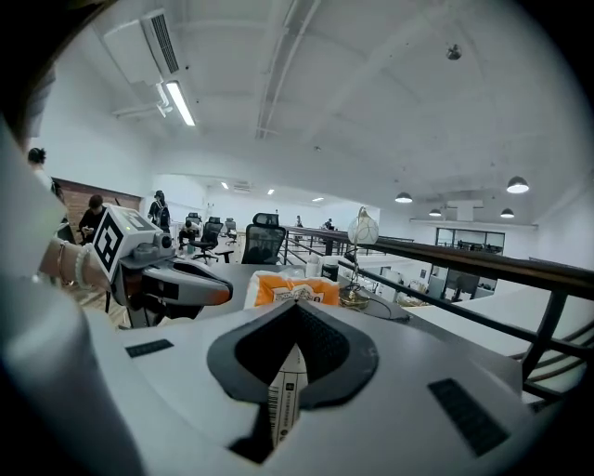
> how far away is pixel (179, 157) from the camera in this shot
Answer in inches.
108.4 in
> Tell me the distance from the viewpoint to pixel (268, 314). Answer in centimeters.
8.6 cm
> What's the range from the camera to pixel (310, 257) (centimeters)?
74.8 cm
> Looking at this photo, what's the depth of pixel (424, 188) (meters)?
3.800 m
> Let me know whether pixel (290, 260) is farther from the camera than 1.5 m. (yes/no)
yes
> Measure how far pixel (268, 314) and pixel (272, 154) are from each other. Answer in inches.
152.5 in
